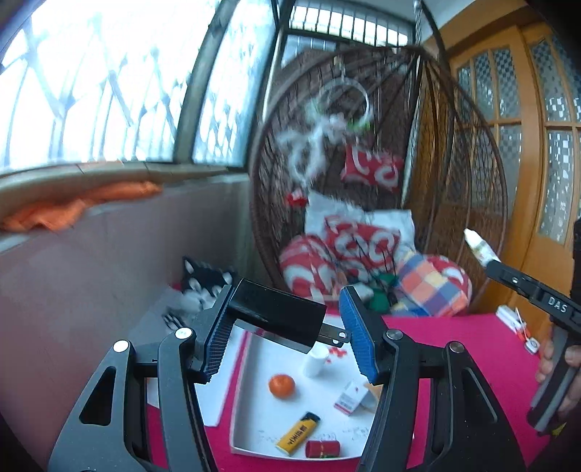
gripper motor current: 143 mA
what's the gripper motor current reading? it's reading 143 mA.
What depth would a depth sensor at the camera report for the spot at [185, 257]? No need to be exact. Relative to the camera, the spot at [185, 257] sits at a depth of 16 inches.
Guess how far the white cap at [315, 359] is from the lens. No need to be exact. Looking through the camera, the white cap at [315, 359] is about 12 inches away.
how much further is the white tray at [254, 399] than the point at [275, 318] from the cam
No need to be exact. Behind the point at [275, 318], at a greater camera distance, sits the white tray at [254, 399], by 7 inches.
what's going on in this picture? a black gripper is held above a white tray with an orange and other small items on it, with a hanging wicker chair full of cushions by the windows behind.
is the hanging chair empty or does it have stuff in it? it's filled with cushions.
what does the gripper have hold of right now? a round black object
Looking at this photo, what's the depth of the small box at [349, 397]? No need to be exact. Measured from the camera, the small box at [349, 397] is 10 inches away.
